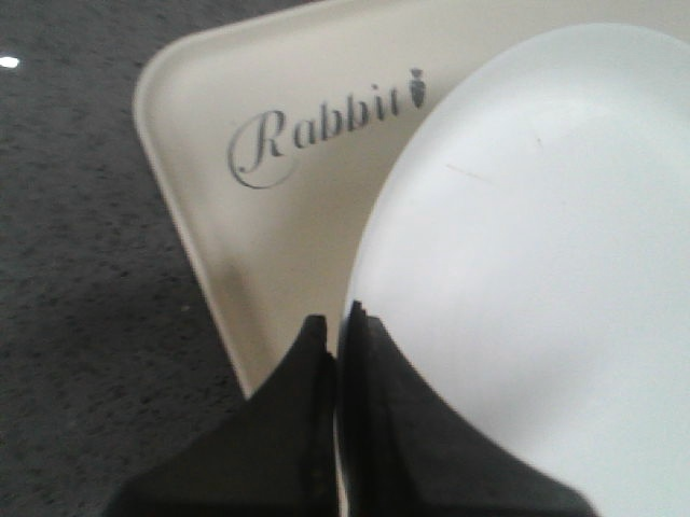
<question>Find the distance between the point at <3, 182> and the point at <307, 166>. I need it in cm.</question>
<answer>11.5 centimeters</answer>
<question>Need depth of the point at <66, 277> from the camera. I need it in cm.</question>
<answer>19.8 centimeters</answer>
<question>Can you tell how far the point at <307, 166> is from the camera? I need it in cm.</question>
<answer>22.4 centimeters</answer>
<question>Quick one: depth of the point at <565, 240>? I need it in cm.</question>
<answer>17.5 centimeters</answer>
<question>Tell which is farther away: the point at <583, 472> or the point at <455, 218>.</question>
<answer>the point at <583, 472></answer>
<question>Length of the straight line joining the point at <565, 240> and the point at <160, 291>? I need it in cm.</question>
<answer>14.8 centimeters</answer>
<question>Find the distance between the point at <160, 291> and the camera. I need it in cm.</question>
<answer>20.4 centimeters</answer>
